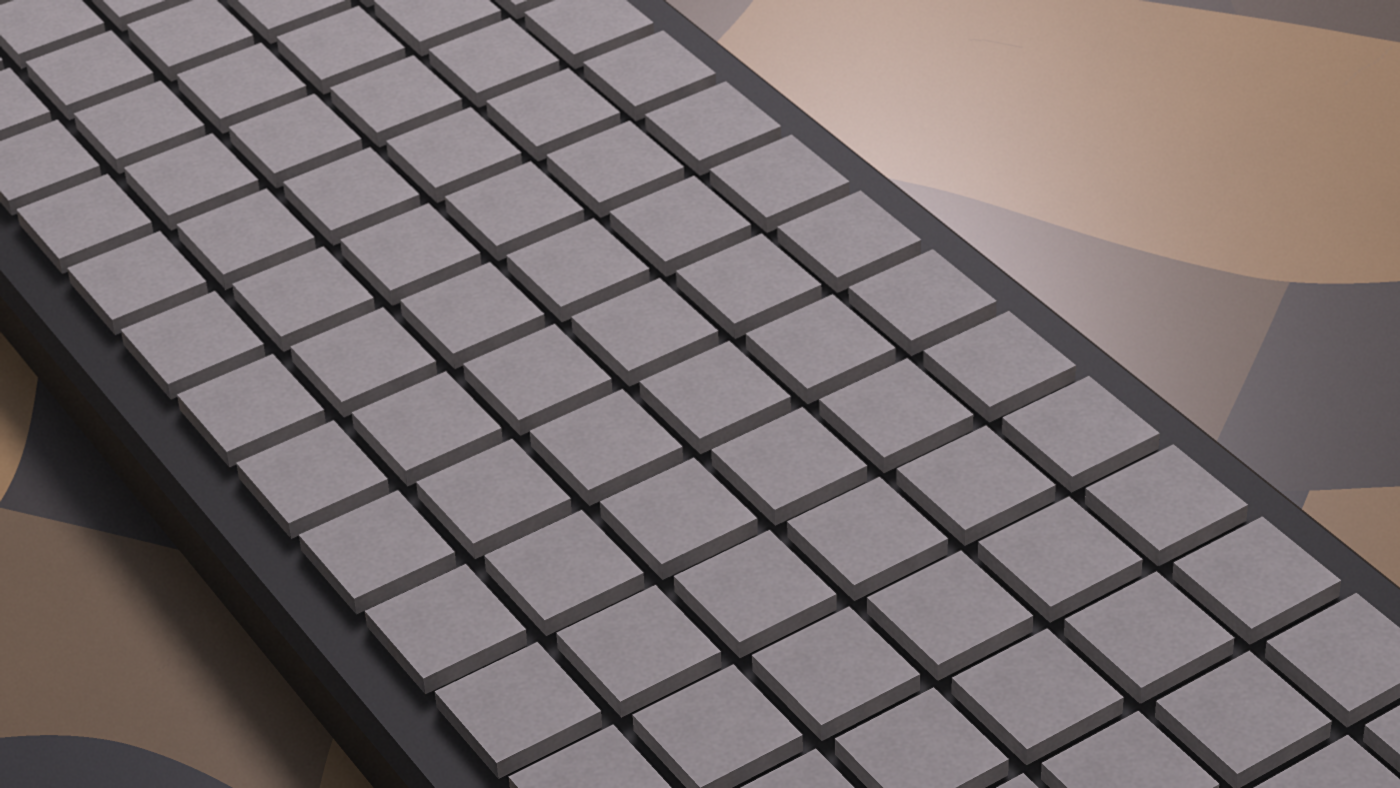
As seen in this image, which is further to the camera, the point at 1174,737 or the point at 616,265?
the point at 616,265

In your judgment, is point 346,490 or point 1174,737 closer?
point 1174,737

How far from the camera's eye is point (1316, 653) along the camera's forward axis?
426 mm

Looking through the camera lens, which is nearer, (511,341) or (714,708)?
(714,708)

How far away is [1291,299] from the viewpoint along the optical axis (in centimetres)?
51.1

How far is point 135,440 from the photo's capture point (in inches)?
18.64

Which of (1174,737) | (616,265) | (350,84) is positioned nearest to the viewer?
(1174,737)

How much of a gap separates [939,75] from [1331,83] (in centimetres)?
6.8

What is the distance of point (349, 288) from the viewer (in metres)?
0.494

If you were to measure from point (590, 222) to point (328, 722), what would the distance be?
0.102 meters

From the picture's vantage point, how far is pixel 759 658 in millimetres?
429

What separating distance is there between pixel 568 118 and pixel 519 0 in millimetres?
37

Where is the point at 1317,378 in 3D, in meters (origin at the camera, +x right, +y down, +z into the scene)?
(0.095, -0.002, 0.495)

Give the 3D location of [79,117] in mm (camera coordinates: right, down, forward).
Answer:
(-103, -46, 532)

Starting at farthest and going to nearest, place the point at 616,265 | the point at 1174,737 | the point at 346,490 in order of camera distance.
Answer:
1. the point at 616,265
2. the point at 346,490
3. the point at 1174,737

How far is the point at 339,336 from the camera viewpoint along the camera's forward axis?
1.590 feet

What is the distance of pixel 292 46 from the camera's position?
0.546m

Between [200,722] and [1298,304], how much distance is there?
18.6 cm

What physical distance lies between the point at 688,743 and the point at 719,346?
0.082 metres

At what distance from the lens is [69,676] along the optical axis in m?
0.455

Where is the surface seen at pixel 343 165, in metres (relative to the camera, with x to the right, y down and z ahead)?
(-0.058, -0.037, 0.519)

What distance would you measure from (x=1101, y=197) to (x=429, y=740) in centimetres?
16.9

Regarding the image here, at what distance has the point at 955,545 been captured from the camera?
17.66 inches
